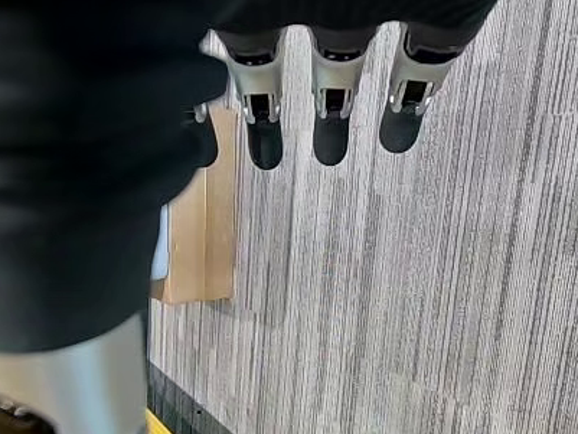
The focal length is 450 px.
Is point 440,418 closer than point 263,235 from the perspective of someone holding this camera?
Yes

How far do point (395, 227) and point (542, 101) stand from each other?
253 mm

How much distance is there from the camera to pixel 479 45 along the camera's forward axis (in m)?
0.565

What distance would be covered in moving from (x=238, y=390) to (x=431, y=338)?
0.543m

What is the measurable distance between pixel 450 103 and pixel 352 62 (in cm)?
51.4

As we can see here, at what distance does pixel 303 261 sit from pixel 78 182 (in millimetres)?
791

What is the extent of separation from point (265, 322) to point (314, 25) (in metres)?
0.885

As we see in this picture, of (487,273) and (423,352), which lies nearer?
(487,273)

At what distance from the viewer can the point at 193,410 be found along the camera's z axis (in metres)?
1.192

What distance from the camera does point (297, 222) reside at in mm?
840

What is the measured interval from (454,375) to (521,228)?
226mm

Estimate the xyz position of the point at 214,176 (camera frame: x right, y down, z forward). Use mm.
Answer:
(-158, -85, 962)

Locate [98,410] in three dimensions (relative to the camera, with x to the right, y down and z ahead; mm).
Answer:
(-29, 30, 70)

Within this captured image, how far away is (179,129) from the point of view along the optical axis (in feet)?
0.197

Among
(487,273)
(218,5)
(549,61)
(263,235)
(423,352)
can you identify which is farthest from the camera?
(263,235)

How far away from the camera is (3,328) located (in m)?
0.058

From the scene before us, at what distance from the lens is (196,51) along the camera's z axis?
5.8cm

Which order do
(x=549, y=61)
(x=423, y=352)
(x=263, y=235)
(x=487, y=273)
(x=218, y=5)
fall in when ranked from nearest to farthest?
(x=218, y=5), (x=549, y=61), (x=487, y=273), (x=423, y=352), (x=263, y=235)

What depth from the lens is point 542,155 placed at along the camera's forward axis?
0.522 meters

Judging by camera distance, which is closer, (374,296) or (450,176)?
(450,176)

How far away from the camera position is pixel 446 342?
2.069 feet

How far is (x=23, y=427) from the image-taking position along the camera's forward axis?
0.225 ft

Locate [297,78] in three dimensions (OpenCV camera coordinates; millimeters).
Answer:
(16, -242, 802)
